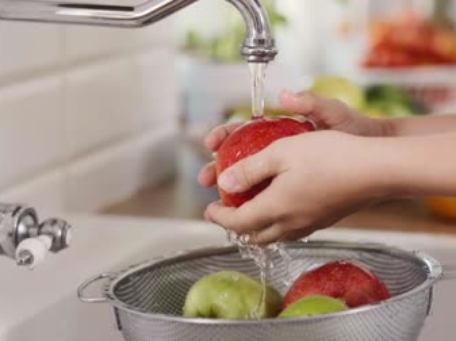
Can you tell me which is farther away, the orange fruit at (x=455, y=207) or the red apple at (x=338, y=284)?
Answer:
The orange fruit is farther.
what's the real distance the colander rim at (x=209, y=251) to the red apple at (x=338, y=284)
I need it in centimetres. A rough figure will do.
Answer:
About 16 cm, straight-line.
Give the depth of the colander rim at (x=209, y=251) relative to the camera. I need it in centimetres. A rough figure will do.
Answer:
Depth: 163 cm.
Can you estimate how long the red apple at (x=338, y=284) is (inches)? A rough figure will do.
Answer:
3 in end to end.
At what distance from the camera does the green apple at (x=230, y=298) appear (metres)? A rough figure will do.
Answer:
It's 1.51 m away.
